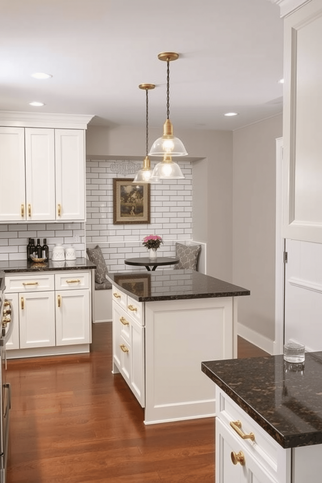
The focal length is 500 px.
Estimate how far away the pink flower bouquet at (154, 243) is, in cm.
610.2
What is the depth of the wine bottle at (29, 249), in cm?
573.0
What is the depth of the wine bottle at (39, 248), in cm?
573.0
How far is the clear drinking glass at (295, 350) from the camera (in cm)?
202.0
